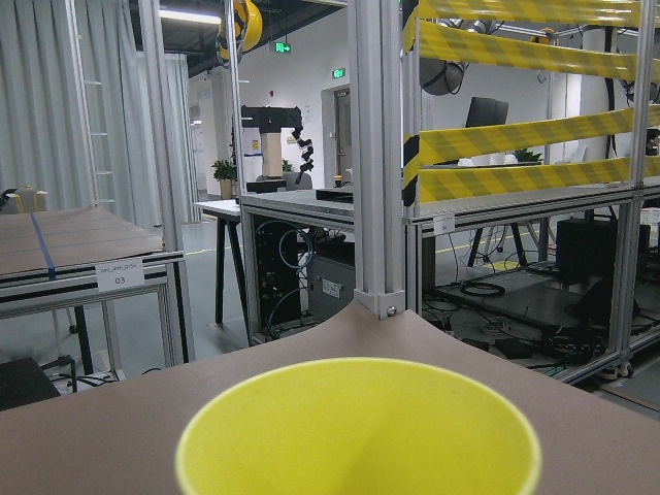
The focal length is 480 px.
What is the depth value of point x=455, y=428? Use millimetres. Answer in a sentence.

Point x=455, y=428 has a depth from the camera of 167 mm.

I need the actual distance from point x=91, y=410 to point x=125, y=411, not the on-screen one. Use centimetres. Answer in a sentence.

The estimated distance from point x=125, y=411 to point x=91, y=410 is 2.3 cm.

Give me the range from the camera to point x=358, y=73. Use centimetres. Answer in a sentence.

Measured from the camera, point x=358, y=73 is 39.5 cm away.

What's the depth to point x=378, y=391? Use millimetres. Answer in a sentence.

Looking through the camera, point x=378, y=391 is about 181 mm away.

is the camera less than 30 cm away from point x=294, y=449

Yes

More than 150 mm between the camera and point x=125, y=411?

Yes

